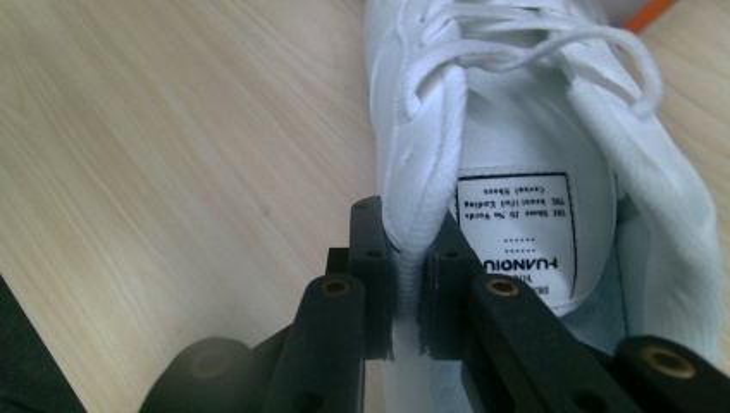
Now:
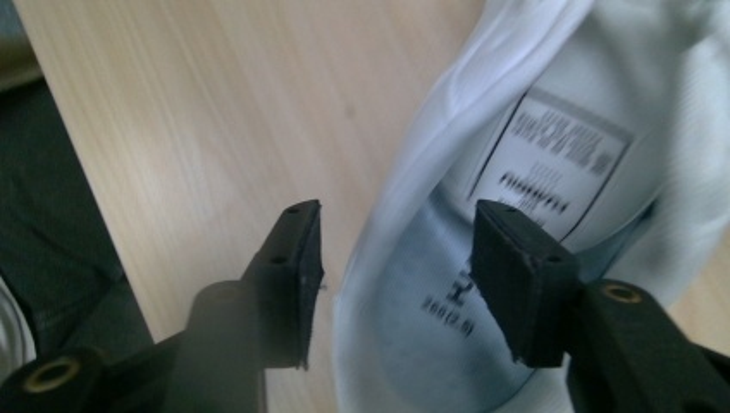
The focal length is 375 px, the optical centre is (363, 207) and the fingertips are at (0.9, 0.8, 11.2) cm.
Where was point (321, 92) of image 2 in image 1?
[237, 201]
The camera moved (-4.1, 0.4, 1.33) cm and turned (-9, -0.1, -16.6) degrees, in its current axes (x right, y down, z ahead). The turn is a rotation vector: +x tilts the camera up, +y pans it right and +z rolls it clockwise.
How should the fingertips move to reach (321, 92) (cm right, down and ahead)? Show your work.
Match in image 1: (237, 201)
Lens distortion: small
Corrected for the turn = (237, 201) rotated by (9, 0.1, 16.6) degrees = (251, 106)
Shift in x = 251 - 321 = -70 px
Pixels from centre = 251 - 363 = -112 px
Depth = (focal length * move right - pixels from centre * move ahead) / shift = (375 * (-4.1) - (-112) * 1.33) / (-70) = (-1537.5 - (-148.96)) / (-70) = -1388.54 / (-70) = 19.8 cm
Right of the camera = (x - centre x) * depth / focal length = (321 - 363) * 19.8 / 375 = -2.2 cm
Down from the camera = (y - centre y) * depth / focal length = (92 - 207) * 19.8 / 375 = -6.1 cm
Offset = (right, down, depth) - fingertips = (-2.2, -6.1, 19.8) - (0.9, 0.8, 11.2) = (-3.1, -6.9, 8.6) cm
Would closing now pinch that exact spot? no
